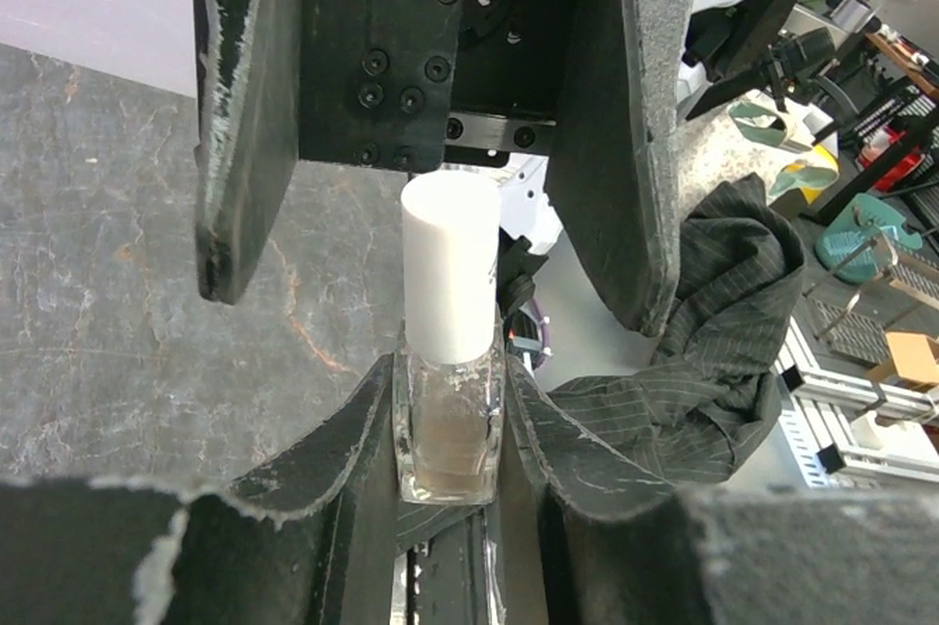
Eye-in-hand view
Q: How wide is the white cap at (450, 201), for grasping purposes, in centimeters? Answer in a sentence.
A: The white cap at (450, 201) is approximately 1.5 centimeters in width.
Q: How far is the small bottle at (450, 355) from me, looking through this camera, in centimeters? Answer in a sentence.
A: Looking through the camera, the small bottle at (450, 355) is about 10.7 centimeters away.
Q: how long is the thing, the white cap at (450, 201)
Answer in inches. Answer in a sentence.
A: Judging from the image, the white cap at (450, 201) is about 1.3 inches long.
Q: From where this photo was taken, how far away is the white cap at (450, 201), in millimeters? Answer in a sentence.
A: The white cap at (450, 201) appears at a camera distance of 91 millimeters.
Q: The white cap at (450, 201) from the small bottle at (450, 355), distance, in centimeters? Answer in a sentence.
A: The real-world distance between the white cap at (450, 201) and the small bottle at (450, 355) is approximately 2.9 centimeters.
